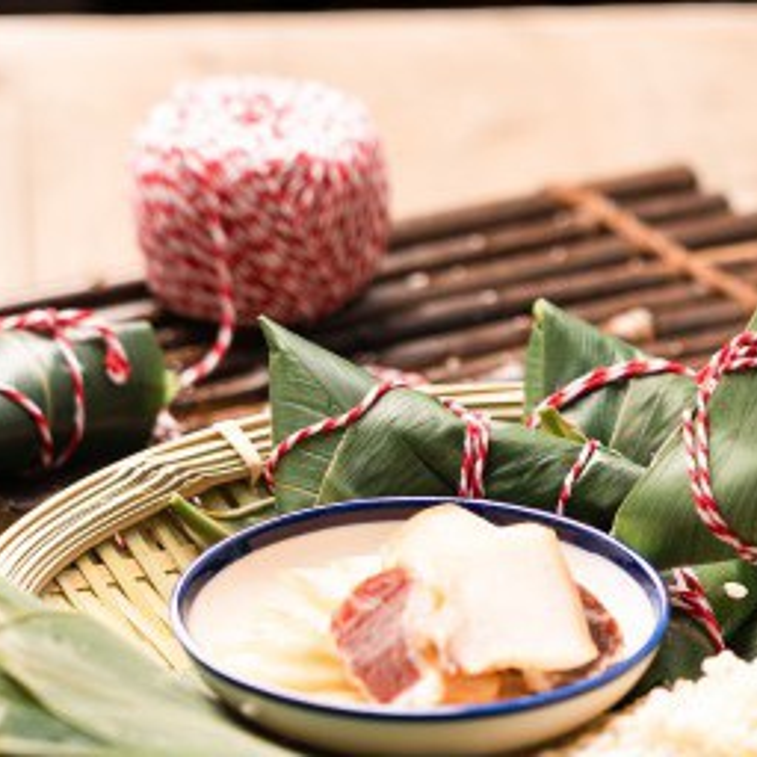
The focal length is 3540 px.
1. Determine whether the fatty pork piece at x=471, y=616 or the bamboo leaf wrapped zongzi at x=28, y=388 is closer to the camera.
Closer: the fatty pork piece
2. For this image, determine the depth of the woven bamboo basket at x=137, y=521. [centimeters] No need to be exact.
Its depth is about 89 cm.
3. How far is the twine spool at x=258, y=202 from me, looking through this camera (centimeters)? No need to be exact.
Maybe 108 cm.
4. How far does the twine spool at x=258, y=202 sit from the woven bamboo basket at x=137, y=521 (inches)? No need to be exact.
Approximately 8 in.
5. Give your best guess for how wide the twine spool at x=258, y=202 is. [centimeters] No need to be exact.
That'd be about 8 cm.
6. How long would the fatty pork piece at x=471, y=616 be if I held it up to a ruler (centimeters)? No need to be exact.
Estimated 6 cm.
